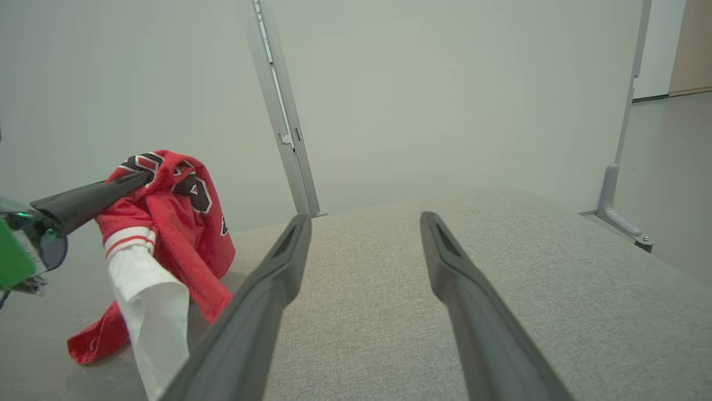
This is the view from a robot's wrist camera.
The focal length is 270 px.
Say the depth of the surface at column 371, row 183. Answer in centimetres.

84.5 centimetres

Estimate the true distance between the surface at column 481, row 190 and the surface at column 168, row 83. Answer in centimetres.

80.8 centimetres

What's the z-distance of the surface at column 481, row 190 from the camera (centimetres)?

55.0 centimetres

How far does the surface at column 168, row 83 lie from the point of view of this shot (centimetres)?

69.7 centimetres

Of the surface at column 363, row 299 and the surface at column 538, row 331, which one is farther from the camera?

the surface at column 363, row 299

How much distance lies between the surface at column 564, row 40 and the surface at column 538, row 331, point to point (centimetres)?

83.1 centimetres

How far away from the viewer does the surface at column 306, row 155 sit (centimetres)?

80.2 centimetres

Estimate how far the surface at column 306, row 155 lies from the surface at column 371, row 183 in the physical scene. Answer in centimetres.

21.1 centimetres

